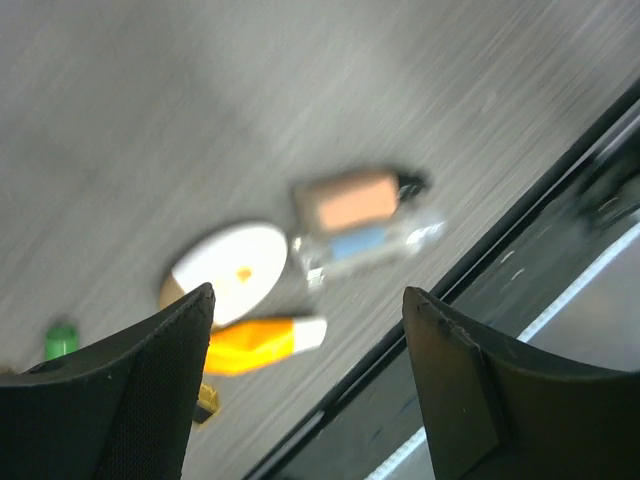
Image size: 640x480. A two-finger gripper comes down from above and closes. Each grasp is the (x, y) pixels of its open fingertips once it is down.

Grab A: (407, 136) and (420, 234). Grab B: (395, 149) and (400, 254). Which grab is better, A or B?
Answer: B

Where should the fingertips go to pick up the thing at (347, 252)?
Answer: [[299, 276], [325, 169]]

